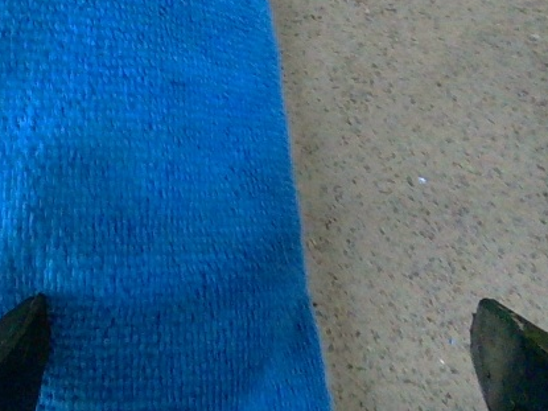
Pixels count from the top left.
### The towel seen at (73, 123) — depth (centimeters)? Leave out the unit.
10.8

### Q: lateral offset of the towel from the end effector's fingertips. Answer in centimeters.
left 3.6

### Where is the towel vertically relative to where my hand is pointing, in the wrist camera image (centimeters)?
up 3.0

